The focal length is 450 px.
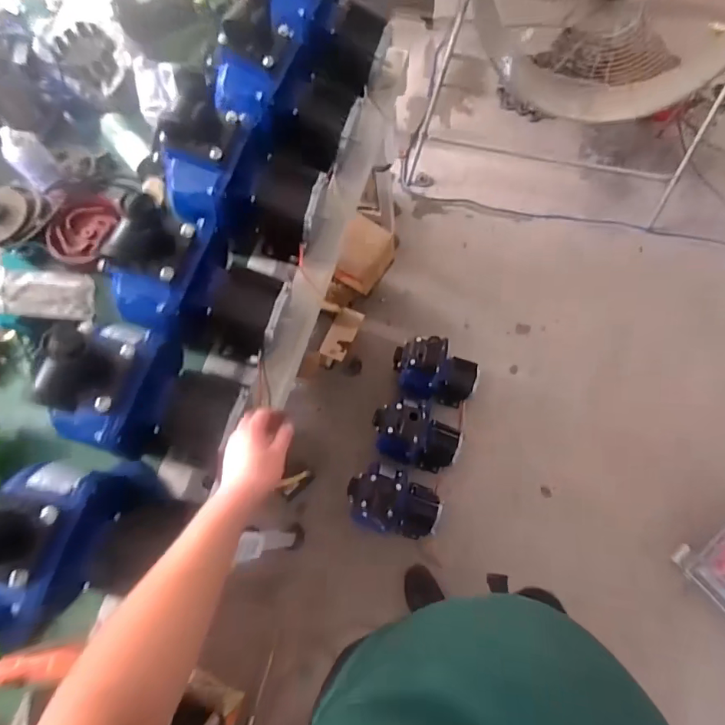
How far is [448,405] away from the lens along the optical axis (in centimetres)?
157.1

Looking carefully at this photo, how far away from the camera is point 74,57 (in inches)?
44.27

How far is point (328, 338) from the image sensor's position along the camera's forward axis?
1.519 m

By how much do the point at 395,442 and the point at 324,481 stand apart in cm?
34.1

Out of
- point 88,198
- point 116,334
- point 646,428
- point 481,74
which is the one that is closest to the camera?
point 116,334

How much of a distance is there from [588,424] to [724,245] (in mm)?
927

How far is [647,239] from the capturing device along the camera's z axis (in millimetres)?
1703

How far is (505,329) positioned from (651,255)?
0.681m

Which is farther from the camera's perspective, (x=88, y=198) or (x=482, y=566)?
(x=482, y=566)

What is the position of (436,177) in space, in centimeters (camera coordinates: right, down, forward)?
(31.4, -73.7, 185.3)

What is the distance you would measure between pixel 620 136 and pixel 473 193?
0.651 meters

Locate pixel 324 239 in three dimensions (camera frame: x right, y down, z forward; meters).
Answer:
(-0.070, -0.244, 0.947)

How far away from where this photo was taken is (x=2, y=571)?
1.882ft

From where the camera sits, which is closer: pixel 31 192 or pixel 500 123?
pixel 31 192

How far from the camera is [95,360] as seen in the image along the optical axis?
0.642m

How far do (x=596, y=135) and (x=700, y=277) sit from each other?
28.33 inches

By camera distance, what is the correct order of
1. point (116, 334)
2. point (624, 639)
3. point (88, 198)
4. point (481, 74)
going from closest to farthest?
point (116, 334)
point (88, 198)
point (624, 639)
point (481, 74)

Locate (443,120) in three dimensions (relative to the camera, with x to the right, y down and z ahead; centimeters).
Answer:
(36.0, -102.7, 198.0)

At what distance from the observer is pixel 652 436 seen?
1.455 meters

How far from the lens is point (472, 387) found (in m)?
1.475

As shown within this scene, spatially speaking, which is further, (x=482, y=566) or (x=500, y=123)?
(x=500, y=123)

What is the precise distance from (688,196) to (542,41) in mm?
958

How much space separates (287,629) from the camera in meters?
1.421
